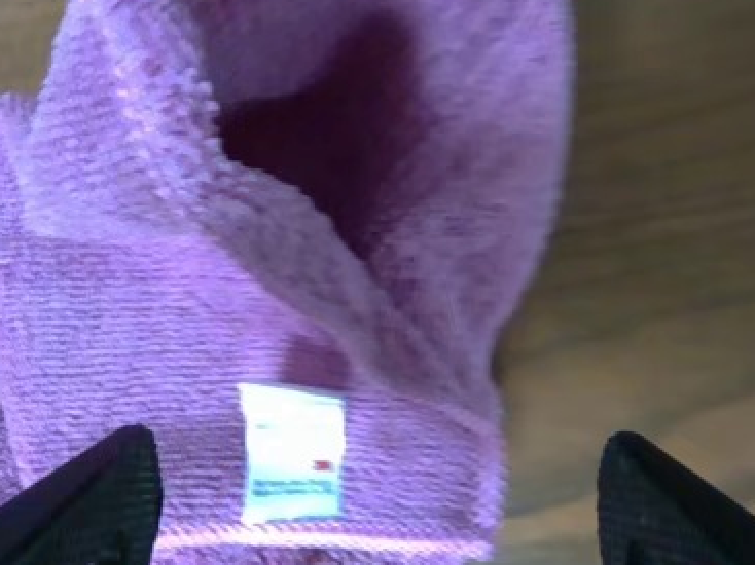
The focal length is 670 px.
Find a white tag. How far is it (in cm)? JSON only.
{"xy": [291, 416], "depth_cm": 14.4}
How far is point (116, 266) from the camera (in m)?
0.161
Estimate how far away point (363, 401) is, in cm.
14.3
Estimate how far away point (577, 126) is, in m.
0.188
